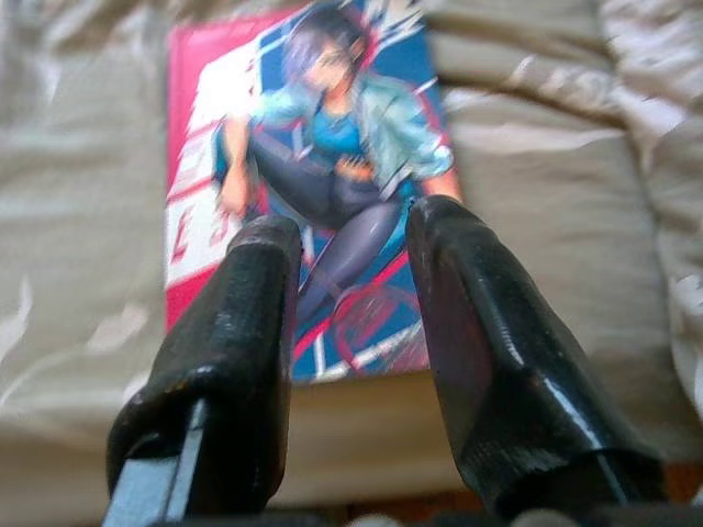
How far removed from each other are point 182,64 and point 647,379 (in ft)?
0.96

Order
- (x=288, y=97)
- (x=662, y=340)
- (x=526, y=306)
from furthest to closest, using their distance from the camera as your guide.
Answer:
(x=288, y=97), (x=662, y=340), (x=526, y=306)

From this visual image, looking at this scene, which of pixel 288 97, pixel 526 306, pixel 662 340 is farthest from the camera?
pixel 288 97

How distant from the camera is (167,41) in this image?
0.26 meters

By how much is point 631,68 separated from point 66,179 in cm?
29.6

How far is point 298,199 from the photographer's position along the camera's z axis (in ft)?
0.71

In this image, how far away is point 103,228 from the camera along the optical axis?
9.00 inches

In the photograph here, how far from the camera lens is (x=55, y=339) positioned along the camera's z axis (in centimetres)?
21.5

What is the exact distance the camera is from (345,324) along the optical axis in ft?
0.65

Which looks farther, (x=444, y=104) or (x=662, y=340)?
(x=444, y=104)

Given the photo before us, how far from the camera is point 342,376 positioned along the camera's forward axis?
0.643 feet

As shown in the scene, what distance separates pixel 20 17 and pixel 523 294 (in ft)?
1.11

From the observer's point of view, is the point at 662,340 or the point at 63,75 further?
the point at 63,75

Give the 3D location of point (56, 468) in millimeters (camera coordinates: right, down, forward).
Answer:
(-141, 102, 211)

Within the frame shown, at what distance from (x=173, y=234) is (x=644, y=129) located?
0.23 metres

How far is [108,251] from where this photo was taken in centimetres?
22.5

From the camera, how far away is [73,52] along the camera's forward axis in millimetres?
259

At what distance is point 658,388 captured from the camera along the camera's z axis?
198 millimetres

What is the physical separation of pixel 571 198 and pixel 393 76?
0.365 feet

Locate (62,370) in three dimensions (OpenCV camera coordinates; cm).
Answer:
(-13.8, 5.4, 21.1)

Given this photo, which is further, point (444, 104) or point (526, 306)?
point (444, 104)

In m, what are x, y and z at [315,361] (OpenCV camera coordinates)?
(-0.014, 0.046, 0.197)

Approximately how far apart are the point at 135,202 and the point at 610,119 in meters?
0.25
